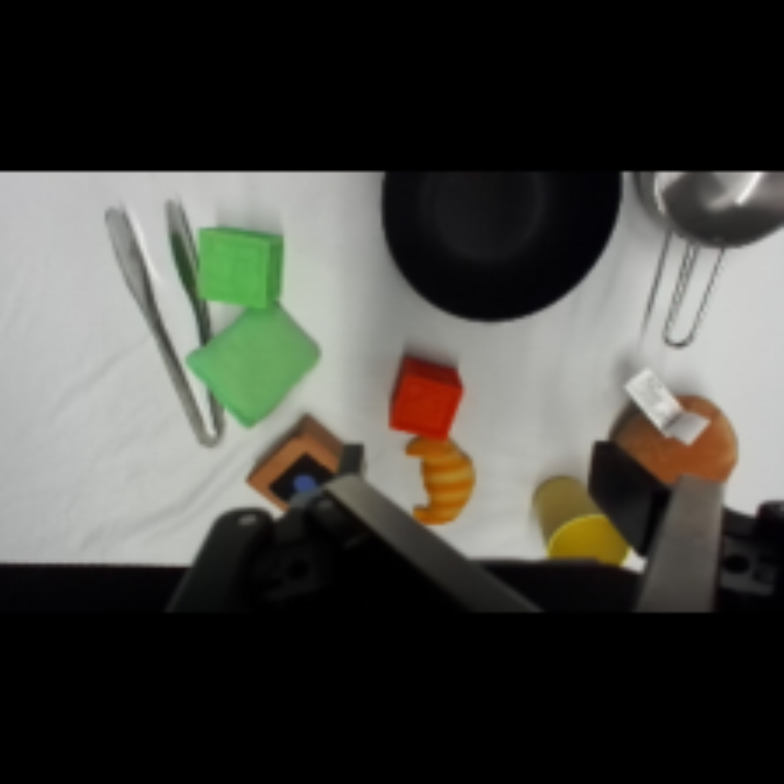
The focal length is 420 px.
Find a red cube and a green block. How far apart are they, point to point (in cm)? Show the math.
Red cube: pixel (425, 404), depth ≈ 39.3 cm
Green block: pixel (236, 267), depth ≈ 34.7 cm
Difference in the image plane ≈ 19.5 cm
Depth difference = 39.3 − 34.7 = 4.6 cm
Total distance = √(difference in the image plane² + depth difference²) = √(19.5² + 4.6²) = 20.0 cm
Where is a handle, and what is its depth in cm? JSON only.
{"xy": [691, 257], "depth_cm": 38.6}
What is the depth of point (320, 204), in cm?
37.4
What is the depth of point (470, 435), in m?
0.46
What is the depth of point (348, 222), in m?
0.38
